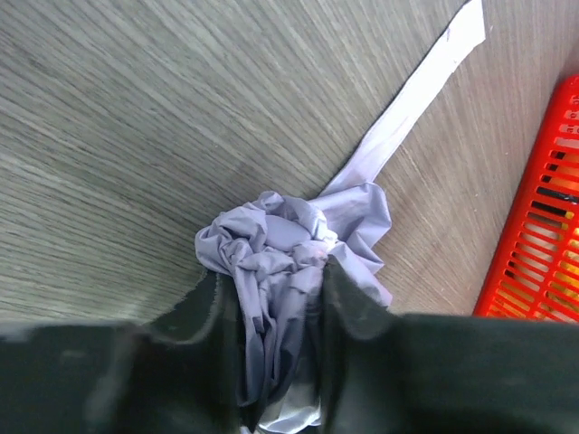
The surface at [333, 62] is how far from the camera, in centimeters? 15.4
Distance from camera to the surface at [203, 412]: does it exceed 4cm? Yes
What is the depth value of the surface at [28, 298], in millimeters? 108
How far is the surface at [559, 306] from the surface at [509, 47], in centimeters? 31.8
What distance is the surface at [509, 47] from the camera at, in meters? 0.264
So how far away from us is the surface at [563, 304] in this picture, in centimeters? 41.2
